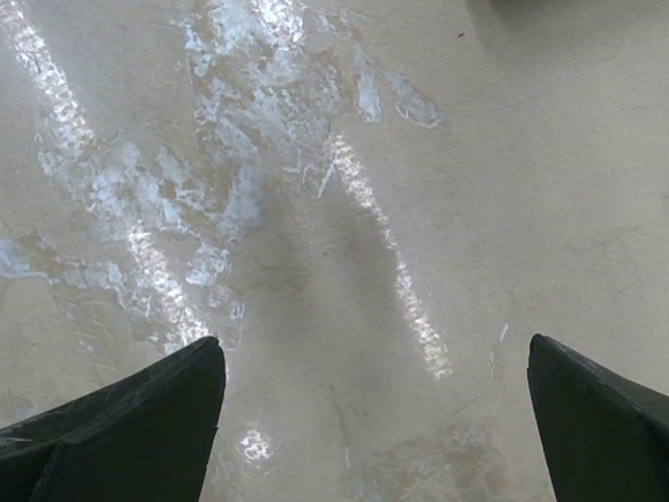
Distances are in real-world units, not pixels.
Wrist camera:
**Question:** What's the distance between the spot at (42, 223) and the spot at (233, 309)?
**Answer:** 8.7 centimeters

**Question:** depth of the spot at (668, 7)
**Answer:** 24.6 centimeters

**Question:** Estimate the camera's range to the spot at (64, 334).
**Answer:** 24.2 centimeters

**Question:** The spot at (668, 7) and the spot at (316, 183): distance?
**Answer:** 18.8 centimeters

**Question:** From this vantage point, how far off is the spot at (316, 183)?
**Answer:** 24.3 centimeters

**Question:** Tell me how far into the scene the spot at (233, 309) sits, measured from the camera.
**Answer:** 24.6 centimeters

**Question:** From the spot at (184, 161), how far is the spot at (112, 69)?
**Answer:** 4.6 centimeters

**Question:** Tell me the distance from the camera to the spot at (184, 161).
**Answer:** 23.8 centimeters

